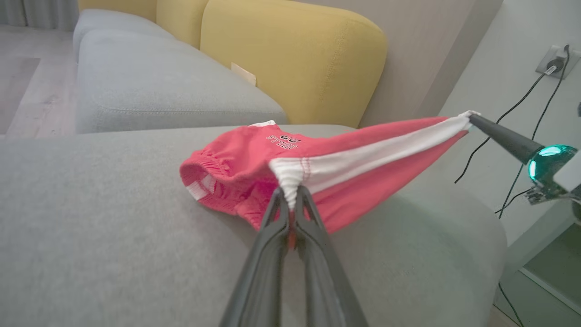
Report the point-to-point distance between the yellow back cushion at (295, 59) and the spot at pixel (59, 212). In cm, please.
Approximately 76.8 cm
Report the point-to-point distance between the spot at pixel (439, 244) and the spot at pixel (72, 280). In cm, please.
Approximately 39.8 cm
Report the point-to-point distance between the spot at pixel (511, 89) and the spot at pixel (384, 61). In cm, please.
Approximately 47.6 cm
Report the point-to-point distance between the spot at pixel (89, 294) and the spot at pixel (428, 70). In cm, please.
Approximately 96.3 cm
